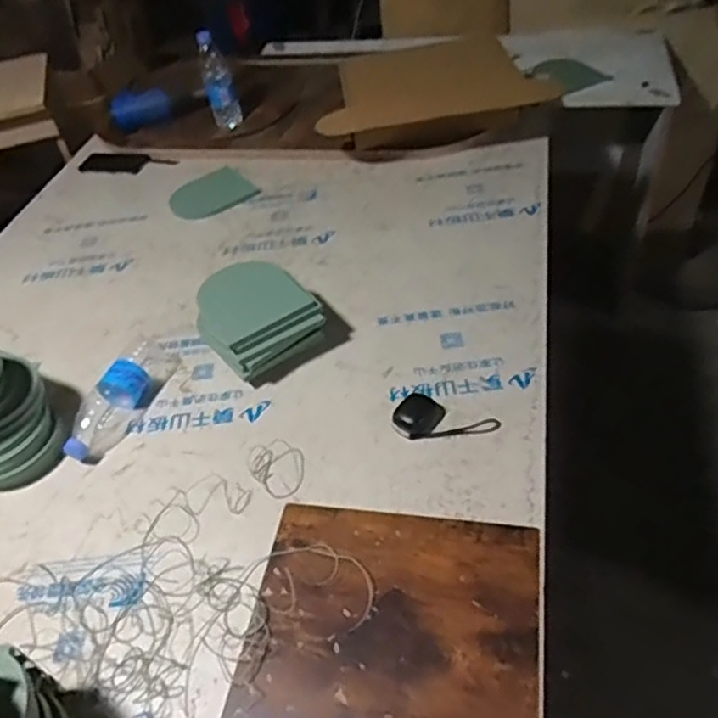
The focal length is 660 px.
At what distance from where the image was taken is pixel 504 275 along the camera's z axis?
113.6cm

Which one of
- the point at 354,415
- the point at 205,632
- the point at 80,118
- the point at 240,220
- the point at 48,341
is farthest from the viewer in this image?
the point at 80,118

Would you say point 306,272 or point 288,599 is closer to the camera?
point 288,599

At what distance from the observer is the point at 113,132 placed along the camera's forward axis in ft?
5.360

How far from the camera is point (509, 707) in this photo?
660 mm

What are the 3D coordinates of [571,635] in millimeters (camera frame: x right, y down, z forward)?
(472, 613, 1455)

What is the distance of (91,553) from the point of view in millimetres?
844

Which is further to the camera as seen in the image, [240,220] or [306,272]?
[240,220]

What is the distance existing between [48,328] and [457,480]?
0.772 m

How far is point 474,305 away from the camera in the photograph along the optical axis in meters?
1.100

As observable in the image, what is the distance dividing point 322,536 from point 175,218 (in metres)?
0.830

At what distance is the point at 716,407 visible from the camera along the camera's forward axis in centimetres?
212.7

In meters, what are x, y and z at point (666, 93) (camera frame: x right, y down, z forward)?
(0.845, -0.729, 1.801)

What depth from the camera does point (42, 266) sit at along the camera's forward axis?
130.6cm

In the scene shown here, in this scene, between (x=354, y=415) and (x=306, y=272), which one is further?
(x=306, y=272)

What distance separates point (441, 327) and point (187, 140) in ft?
2.934

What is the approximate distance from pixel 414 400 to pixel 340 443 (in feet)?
0.401

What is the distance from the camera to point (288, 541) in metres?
0.825

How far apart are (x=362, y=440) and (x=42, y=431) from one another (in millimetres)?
449

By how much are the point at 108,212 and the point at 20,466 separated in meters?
0.695

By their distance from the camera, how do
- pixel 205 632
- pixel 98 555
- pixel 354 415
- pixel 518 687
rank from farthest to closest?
pixel 354 415 → pixel 98 555 → pixel 205 632 → pixel 518 687

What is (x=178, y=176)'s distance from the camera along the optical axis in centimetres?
150.1

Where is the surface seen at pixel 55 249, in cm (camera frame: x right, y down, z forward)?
(-61.8, -22.2, 133.6)
